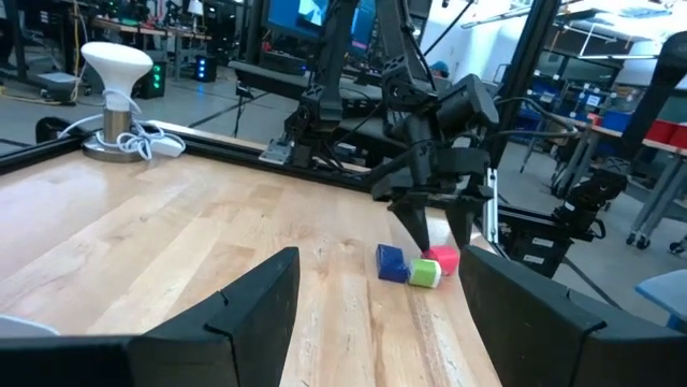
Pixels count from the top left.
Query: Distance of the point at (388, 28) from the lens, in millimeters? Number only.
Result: 514
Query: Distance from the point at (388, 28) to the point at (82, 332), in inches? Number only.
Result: 20.0
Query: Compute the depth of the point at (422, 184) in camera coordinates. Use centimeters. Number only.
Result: 45.7
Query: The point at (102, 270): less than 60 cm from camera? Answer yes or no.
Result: Yes.
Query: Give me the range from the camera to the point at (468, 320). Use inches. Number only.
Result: 15.5
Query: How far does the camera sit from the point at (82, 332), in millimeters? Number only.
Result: 270
